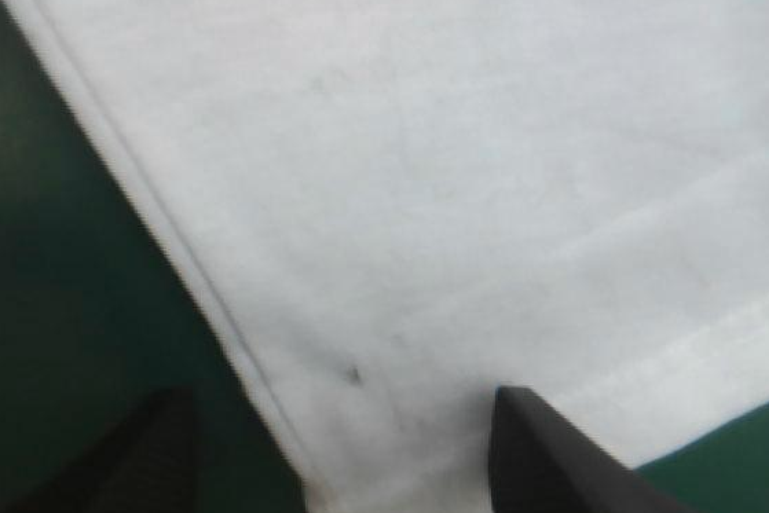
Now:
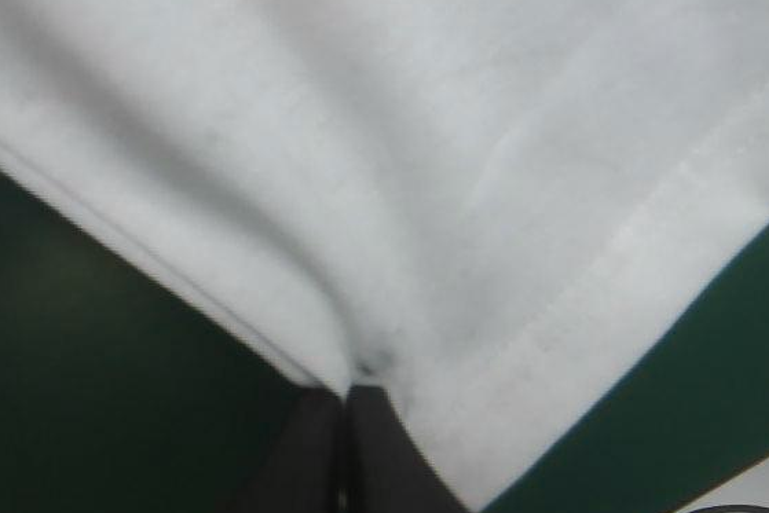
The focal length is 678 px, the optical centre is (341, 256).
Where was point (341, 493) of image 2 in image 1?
on the gripper
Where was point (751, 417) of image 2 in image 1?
out of view
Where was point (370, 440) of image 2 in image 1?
on the gripper
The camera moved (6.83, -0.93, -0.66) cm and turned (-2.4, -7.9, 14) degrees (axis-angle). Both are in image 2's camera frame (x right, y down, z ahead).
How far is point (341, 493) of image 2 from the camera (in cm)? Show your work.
Match in image 1: it moves with the camera, so can't triangulate
Estimated depth ≈ 10.8 cm
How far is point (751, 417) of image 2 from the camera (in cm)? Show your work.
Match in image 1: out of view, so can't triangulate
Estimated depth ≈ 15.3 cm
